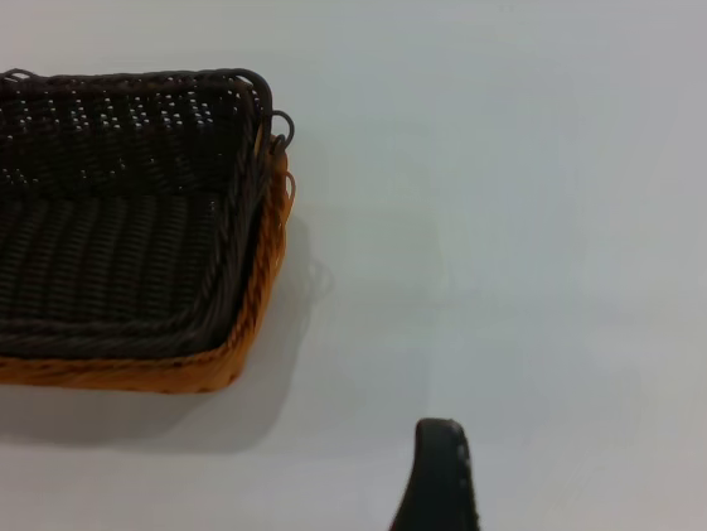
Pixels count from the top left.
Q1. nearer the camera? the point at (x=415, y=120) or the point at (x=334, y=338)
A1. The point at (x=334, y=338).

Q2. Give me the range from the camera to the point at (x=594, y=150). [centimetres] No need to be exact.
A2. 61cm.

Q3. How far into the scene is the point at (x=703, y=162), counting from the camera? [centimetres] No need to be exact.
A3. 60cm.

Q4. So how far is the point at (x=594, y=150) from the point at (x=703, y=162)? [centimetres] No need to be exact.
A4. 8cm.

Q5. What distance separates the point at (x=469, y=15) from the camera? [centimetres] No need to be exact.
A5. 70cm.

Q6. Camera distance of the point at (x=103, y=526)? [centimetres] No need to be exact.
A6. 47cm.

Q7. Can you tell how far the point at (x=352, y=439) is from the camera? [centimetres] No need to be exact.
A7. 49cm.

